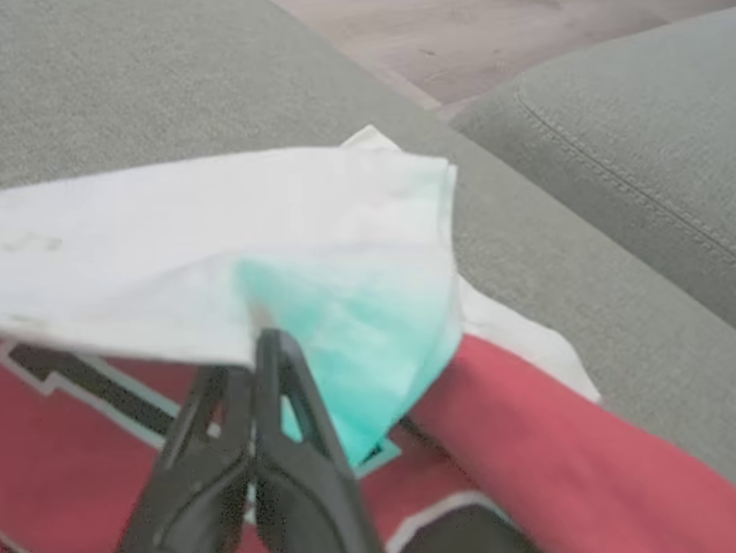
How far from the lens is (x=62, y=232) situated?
0.378ft

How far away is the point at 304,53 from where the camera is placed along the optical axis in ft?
1.152

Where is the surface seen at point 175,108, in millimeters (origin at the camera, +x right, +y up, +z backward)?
(-73, 65, -260)

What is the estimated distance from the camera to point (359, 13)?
1437 mm

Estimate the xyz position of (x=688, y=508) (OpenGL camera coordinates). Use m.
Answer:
(0.048, -0.036, -0.114)

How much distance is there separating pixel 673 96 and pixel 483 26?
1.175m

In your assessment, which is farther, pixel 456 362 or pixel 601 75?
pixel 601 75

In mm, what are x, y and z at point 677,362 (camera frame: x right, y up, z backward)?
(104, -30, -258)

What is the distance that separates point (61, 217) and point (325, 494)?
7.8cm

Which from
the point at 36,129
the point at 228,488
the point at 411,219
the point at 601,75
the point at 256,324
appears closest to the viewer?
the point at 228,488

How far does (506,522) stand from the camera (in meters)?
0.111

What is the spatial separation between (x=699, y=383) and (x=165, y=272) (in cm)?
20.8

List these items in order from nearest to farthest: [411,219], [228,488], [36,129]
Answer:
[228,488] → [411,219] → [36,129]

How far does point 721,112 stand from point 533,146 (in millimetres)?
140

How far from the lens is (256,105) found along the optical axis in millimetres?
284

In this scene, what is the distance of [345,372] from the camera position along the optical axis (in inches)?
4.19

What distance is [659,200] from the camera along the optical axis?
0.466 meters

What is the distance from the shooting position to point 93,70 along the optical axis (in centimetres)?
26.2

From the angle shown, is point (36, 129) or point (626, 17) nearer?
point (36, 129)

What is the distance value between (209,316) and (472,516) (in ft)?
0.169

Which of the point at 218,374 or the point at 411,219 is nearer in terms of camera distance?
the point at 218,374

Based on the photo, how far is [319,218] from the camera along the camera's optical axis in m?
0.137

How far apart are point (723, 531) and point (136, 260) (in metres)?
0.102
